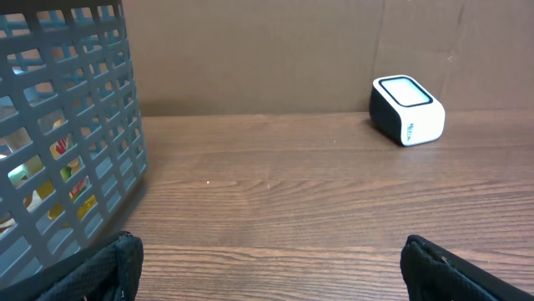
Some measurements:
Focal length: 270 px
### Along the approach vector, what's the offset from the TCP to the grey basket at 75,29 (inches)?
7.2

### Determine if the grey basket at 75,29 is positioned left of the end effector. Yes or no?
yes

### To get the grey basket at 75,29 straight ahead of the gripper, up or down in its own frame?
up

